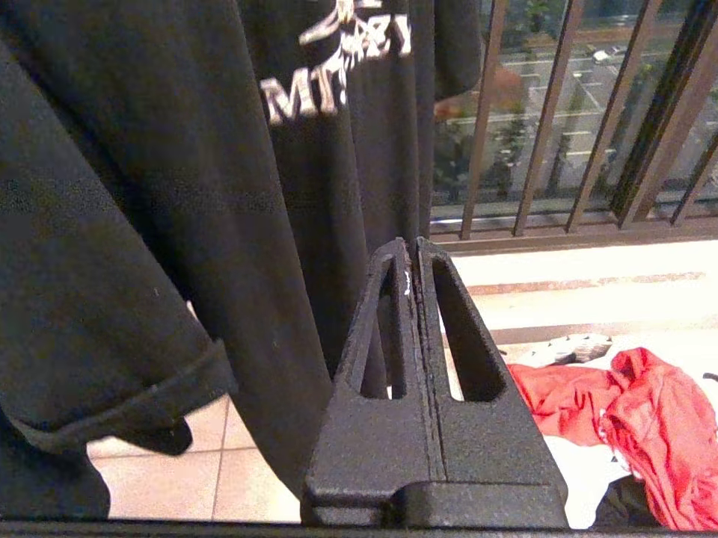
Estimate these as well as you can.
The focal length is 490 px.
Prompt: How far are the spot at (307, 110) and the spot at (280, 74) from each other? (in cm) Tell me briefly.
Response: Roughly 2.6 centimeters.

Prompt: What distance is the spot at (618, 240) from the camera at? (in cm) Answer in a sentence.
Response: That's 116.2 centimeters.

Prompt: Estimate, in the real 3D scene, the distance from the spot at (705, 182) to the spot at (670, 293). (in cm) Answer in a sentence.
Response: It's about 27.8 centimeters.

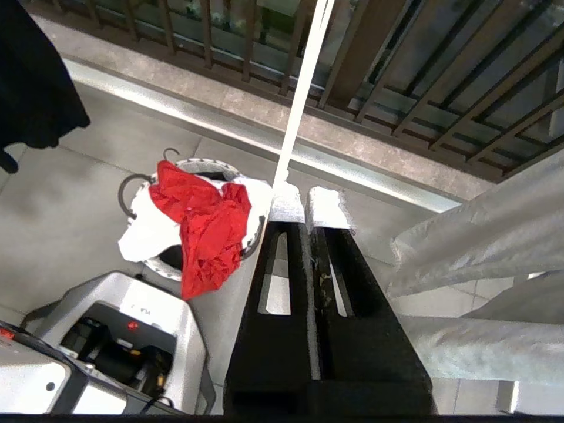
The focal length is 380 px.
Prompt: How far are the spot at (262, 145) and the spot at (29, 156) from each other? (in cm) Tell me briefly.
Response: Roughly 86.8 centimeters.

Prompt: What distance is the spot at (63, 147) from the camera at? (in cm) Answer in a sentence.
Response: That's 140.9 centimeters.

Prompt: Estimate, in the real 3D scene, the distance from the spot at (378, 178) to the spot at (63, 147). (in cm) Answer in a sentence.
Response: It's about 116.6 centimeters.

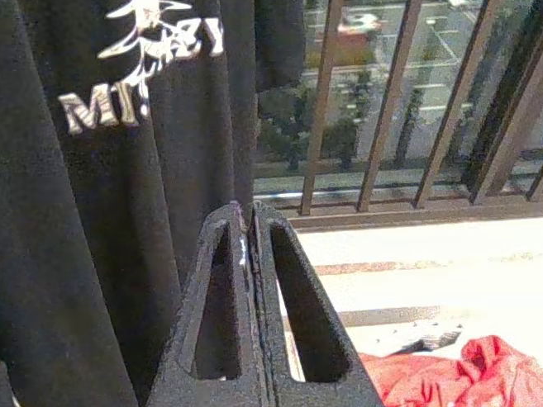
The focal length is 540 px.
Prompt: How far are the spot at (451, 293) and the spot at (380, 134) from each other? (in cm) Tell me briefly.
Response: Roughly 46.9 centimeters.

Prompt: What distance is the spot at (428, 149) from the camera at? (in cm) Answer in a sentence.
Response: That's 116.9 centimeters.

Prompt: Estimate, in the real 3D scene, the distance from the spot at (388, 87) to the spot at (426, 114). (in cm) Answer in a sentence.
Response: It's about 11.6 centimeters.

